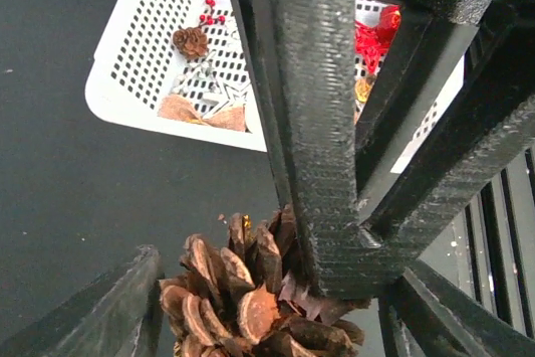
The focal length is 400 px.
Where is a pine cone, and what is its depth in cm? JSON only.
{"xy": [192, 42], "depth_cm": 47.1}
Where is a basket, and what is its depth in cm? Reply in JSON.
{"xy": [139, 69], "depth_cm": 43.7}
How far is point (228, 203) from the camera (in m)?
0.433
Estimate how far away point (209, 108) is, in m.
0.472
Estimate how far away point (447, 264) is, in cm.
39.2
